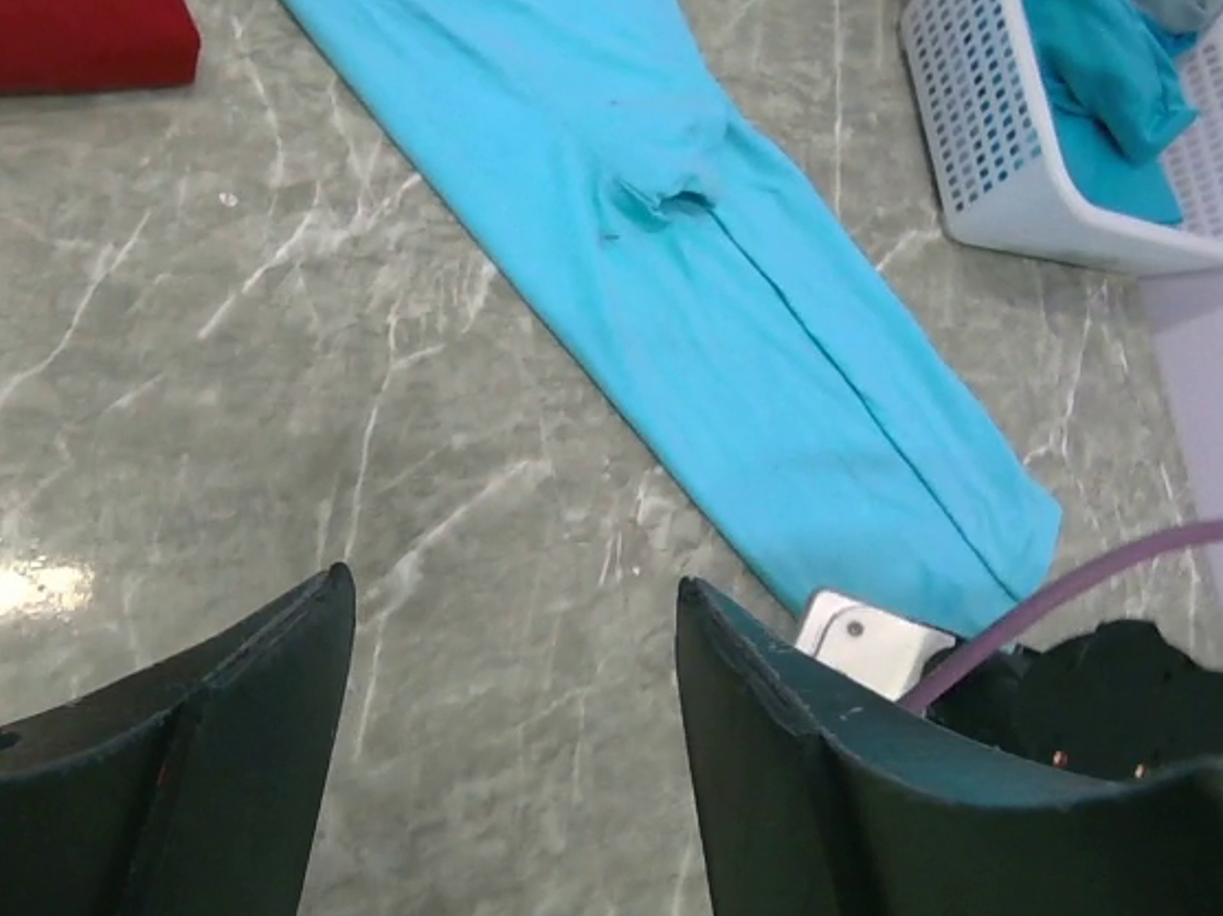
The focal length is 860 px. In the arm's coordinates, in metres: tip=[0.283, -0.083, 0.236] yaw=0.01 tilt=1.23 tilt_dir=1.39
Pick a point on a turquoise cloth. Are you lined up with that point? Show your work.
Turquoise cloth: pixel (552, 97)
Where the gripper would land if it went straight down: (261, 684)
Gap right in the image: about 0.118 m
Gap up in the image: about 0.324 m
Image right, in the arm's axes = (cos(yaw), sin(yaw)) = (cos(0.01), sin(0.01)) = (1.000, 0.010)
Image up, in the arm's axes = (-sin(yaw), cos(yaw)) = (-0.010, 1.000)
Move = gap right * image right + gap up * image up = 0.118 * (1.000, 0.010) + 0.324 * (-0.010, 1.000) = (0.115, 0.325) m
Target = tip + move = (0.283, -0.083) + (0.115, 0.325) = (0.398, 0.242) m
Length of the move = sqrt(0.115^2 + 0.325^2) = 0.345 m
Lined up (within 0.02 m)? 0.345 >= 0.02, so no
